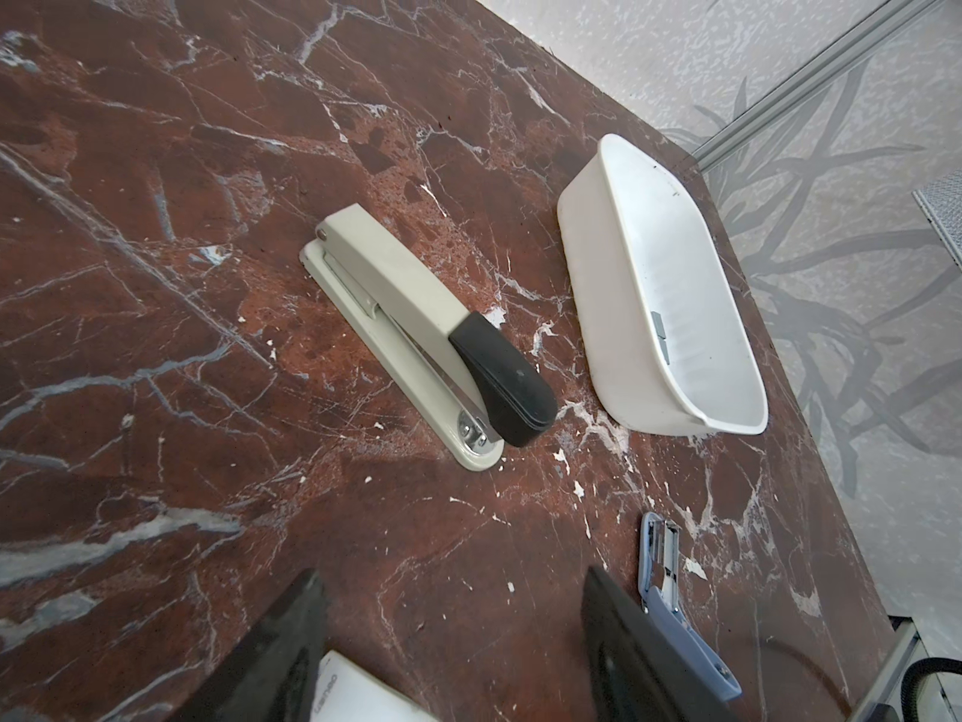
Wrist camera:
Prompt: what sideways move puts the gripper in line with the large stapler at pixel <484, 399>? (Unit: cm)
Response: 1.7 to the right

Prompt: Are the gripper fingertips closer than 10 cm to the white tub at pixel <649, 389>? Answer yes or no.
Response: No

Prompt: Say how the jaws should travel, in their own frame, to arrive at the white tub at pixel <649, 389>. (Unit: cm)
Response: 13.6 to the right; 5.4 down; 17.5 forward

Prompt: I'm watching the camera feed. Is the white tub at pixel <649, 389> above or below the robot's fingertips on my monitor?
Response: Above

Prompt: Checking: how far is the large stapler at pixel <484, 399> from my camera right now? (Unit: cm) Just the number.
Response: 19.8

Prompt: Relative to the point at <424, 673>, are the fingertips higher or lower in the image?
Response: Higher

